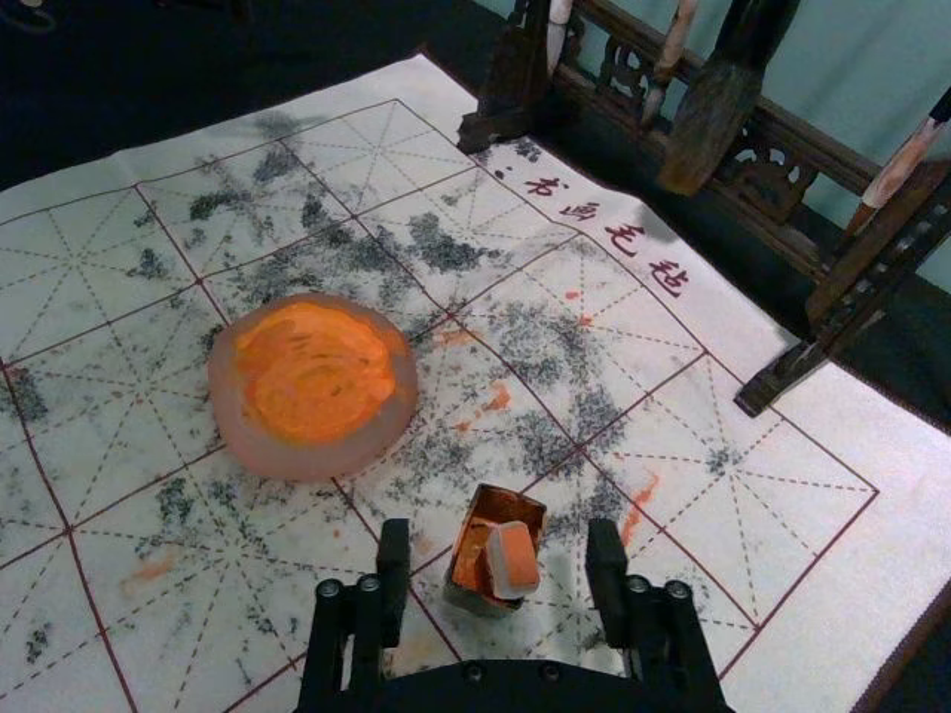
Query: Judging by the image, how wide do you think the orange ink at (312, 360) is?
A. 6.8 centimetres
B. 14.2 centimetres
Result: A
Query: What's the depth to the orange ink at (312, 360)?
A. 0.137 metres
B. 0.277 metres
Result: B
